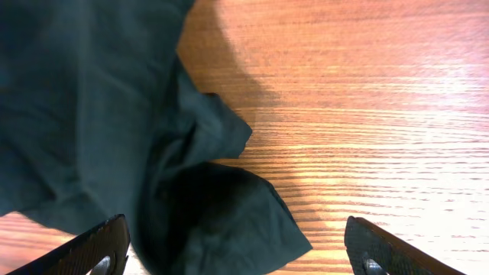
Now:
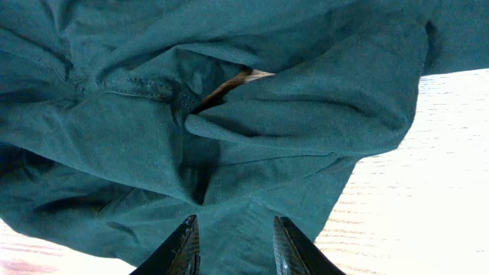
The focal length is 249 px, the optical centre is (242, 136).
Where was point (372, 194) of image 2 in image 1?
[390, 197]
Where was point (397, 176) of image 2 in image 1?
[414, 181]
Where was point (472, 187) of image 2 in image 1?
[477, 193]
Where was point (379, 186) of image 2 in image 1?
[397, 190]
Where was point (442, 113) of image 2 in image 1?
[456, 128]
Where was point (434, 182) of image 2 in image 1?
[445, 188]
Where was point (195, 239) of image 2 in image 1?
on the gripper
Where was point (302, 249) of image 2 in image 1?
on the gripper
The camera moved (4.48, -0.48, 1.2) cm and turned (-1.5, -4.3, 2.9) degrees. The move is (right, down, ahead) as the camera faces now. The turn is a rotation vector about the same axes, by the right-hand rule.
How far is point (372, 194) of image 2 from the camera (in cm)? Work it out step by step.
Match in image 1: (390, 197)
Lens distortion: small
Without the rotation = (390, 197) rotated by (1.5, 4.3, -2.9) degrees = (418, 185)
Parallax in x = 418 - 372 = 46 px
Pixels from centre = 418 - 242 = 176 px
Depth = (focal length * move right - pixels from centre * move ahead) / parallax = (249 * 4.48 - 176 * 1.2) / 46 = (1115.52 - 211.2) / 46 = 904.32 / 46 = 19.7 cm
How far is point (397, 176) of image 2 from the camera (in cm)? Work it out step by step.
Match in image 1: (414, 181)
Lens distortion: small
Without the rotation = (414, 181) rotated by (1.5, 4.3, -2.9) degrees = (444, 167)
Parallax in x = 444 - 397 = 47 px
Pixels from centre = 444 - 242 = 202 px
Depth = (focal length * move right - pixels from centre * move ahead) / parallax = (249 * 4.48 - 202 * 1.2) / 47 = (1115.52 - 242.4) / 47 = 873.12 / 47 = 18.6 cm
